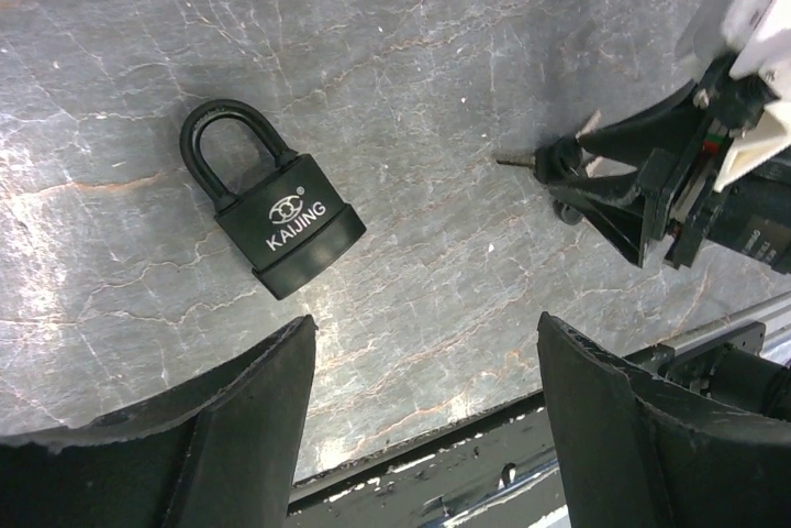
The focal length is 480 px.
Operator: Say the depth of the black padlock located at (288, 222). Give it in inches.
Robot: 9 inches
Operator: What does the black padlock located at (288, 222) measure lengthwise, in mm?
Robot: 87 millimeters
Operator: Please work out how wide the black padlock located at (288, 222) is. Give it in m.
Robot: 0.05 meters
